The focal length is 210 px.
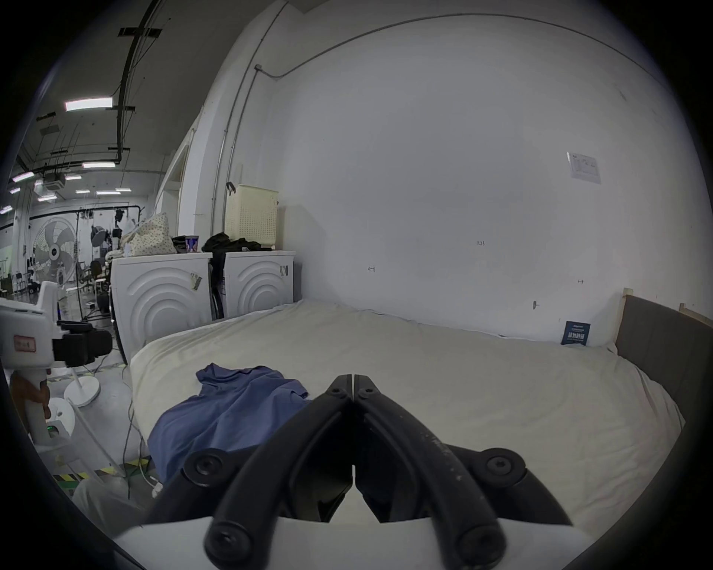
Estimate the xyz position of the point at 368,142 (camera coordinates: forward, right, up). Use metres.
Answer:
(1.211, 0.078, 0.963)

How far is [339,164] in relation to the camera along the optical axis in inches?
53.24

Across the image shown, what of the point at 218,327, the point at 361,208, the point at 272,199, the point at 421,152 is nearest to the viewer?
the point at 218,327

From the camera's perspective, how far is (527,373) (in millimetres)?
517

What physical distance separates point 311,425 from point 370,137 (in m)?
1.55

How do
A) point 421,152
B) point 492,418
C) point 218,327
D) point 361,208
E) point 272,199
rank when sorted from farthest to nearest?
point 272,199, point 361,208, point 421,152, point 218,327, point 492,418

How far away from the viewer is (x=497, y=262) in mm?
923

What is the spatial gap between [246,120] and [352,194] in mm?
1675

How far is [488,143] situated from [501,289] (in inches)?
31.63

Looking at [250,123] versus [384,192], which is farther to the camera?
[250,123]

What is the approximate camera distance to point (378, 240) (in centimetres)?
126.7

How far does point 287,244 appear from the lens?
1.71 meters

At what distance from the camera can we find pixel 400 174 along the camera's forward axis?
1137 millimetres

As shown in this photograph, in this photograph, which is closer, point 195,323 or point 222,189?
point 195,323

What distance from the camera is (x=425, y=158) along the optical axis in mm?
1041

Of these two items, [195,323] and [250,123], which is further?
[250,123]

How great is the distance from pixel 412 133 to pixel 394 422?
1429 millimetres

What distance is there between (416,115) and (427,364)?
1.39 meters

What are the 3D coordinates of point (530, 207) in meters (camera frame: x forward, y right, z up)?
(0.785, 0.884, 0.397)

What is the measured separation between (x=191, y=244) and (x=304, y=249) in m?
0.84

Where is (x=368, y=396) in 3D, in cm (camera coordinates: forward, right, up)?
(8.5, 0.5, -4.9)

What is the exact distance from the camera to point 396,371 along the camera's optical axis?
23.40 inches

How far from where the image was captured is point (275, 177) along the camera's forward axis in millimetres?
1729
